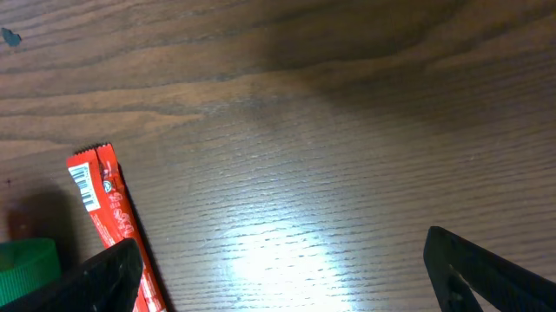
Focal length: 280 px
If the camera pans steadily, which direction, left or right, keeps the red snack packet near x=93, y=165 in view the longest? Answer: left
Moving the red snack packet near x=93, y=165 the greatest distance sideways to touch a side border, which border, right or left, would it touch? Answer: right
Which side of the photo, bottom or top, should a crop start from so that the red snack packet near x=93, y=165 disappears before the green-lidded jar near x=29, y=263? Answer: top
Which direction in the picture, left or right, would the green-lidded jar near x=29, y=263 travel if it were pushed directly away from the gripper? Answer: left
